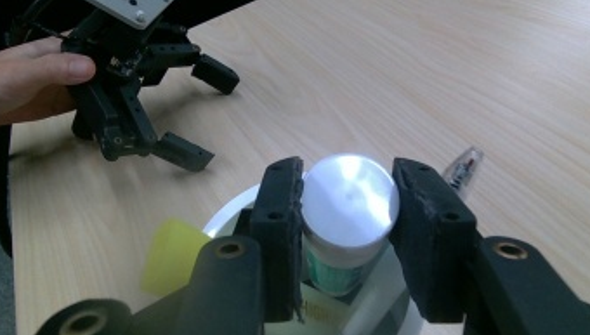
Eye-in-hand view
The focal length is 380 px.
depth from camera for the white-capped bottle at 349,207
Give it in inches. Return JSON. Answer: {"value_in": 3.5}
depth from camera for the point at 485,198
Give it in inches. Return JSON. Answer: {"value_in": 9.5}
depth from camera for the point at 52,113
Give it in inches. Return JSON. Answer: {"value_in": 13.0}
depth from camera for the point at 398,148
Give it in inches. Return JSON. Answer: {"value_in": 11.1}
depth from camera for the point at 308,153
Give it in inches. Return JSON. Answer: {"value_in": 11.7}
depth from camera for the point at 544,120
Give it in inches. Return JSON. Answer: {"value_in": 10.7}
